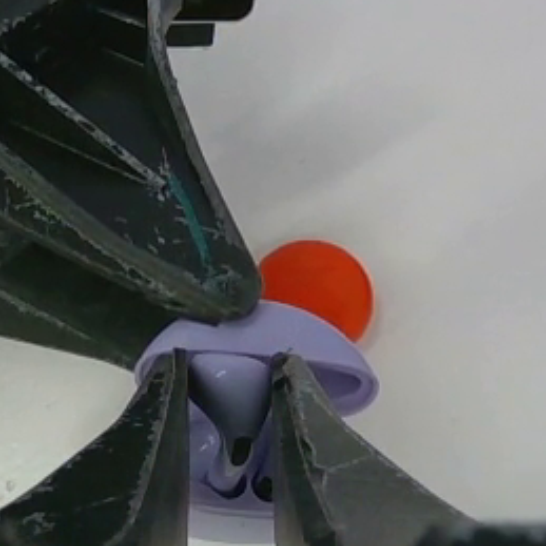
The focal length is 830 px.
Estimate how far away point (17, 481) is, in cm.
30.4
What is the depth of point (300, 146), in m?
0.370
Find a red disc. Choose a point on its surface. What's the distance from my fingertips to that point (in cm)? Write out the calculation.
Where the fingertips would meet: pixel (234, 370), depth ≈ 14.9 cm
Red disc: pixel (313, 275), depth ≈ 31.7 cm
Ahead = object depth - fingertip depth = 31.7 - 14.9 = 16.8 cm
Right of the fingertips ≈ 2.8 cm
Down from the fingertips ≈ -1.7 cm
Straight-line distance = √(ahead² + right² + down²) = √(16.8² + 2.8² + (-1.7)²) = 17.1 cm
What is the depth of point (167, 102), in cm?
18.5
